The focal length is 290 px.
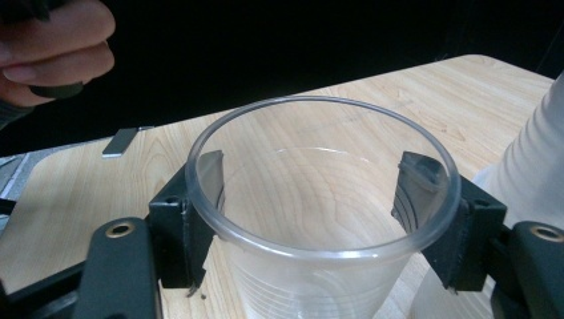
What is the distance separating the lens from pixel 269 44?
926mm

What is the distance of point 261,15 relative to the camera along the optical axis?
869mm

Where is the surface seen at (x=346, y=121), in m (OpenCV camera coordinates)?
(0.022, -0.013, 0.097)

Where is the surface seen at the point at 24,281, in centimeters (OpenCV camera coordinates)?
(-17.0, 8.1, 19.1)

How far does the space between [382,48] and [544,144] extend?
1.20 metres

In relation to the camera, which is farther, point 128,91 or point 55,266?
point 128,91

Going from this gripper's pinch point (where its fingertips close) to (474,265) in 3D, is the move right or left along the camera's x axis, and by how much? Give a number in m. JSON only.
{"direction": "right", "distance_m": 0.036}

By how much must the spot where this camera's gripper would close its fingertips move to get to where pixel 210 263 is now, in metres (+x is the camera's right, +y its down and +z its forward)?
(-0.056, 0.064, 0.081)

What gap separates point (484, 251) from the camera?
65 mm

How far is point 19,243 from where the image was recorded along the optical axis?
215mm

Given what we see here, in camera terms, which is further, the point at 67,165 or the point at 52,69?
the point at 67,165

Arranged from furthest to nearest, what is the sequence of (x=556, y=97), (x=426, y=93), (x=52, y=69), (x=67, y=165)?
(x=426, y=93)
(x=67, y=165)
(x=52, y=69)
(x=556, y=97)

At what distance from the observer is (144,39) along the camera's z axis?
2.547 feet

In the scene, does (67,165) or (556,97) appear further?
(67,165)

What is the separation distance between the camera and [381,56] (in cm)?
115.8

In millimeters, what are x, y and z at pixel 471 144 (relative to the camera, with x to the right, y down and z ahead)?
(181, -14, 274)

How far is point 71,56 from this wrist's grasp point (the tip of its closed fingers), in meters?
0.13

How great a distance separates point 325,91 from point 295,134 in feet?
0.95

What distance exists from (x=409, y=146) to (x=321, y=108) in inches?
1.22

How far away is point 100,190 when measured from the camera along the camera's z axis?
0.25m

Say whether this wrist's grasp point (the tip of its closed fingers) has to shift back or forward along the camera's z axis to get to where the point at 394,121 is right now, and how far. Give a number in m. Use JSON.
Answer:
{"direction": "back", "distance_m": 0.024}

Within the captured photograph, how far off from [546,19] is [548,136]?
4.442ft

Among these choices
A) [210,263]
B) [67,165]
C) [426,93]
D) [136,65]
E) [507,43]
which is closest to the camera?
[210,263]

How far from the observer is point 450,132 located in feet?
0.95

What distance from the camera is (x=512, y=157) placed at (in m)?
0.09

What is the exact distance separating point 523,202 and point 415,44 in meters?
1.31

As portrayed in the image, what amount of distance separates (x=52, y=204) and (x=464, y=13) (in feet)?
4.75
